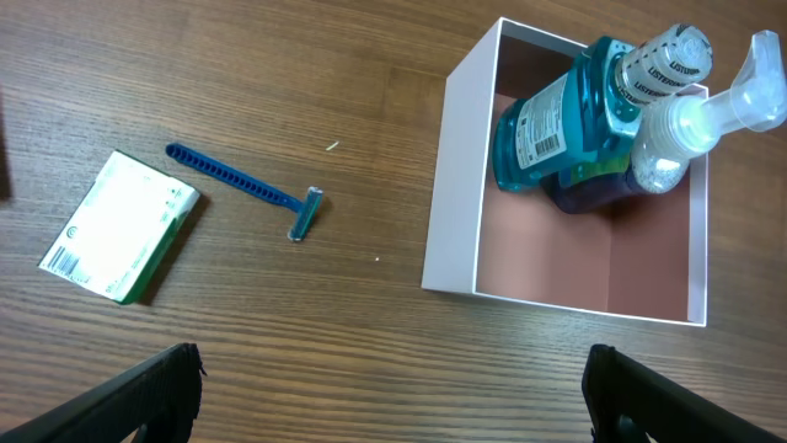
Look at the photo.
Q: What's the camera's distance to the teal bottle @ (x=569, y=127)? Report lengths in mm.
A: Approximately 259mm.
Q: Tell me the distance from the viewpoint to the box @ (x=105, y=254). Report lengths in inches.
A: Depth: 9.9in.
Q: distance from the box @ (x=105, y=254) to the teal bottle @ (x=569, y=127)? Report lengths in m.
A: The distance is about 0.309m.
